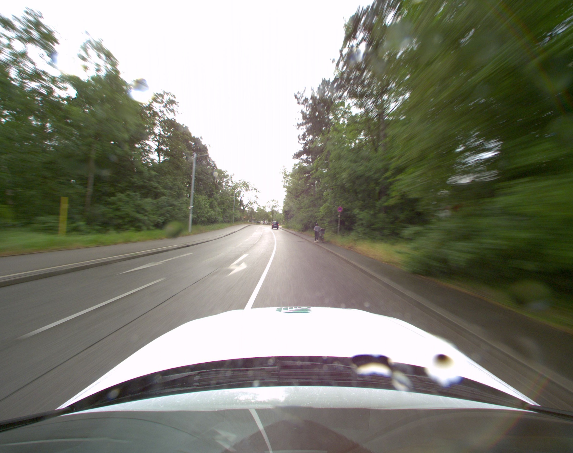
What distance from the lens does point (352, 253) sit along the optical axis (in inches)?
419

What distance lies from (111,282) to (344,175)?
11.1 m

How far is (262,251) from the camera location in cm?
1270

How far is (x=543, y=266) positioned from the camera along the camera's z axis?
3.22m

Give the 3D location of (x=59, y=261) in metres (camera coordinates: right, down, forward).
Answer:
(-7.89, 1.23, 7.32)

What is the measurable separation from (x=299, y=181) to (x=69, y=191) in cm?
3708

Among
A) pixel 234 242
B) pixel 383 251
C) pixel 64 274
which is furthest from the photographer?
pixel 234 242

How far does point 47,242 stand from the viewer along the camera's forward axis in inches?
361

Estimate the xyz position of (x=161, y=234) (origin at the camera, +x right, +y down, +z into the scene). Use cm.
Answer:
(-1034, 71, 1712)

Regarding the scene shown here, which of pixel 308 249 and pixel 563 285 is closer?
pixel 563 285

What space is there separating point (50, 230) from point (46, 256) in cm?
770

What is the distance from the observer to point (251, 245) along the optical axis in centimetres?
1571

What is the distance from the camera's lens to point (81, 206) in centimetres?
1532

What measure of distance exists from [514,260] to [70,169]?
22.6 m

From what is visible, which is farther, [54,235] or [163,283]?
[54,235]

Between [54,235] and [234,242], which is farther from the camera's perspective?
[234,242]

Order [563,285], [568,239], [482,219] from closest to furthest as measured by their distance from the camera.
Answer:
[568,239]
[482,219]
[563,285]

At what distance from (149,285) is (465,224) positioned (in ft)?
25.4

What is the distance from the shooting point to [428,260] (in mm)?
5588

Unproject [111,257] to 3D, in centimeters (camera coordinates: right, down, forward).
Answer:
(-714, 126, 854)

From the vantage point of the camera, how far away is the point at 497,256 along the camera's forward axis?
14.4 ft

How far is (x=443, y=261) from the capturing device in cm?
570

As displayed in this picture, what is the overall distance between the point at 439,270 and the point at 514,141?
132 inches
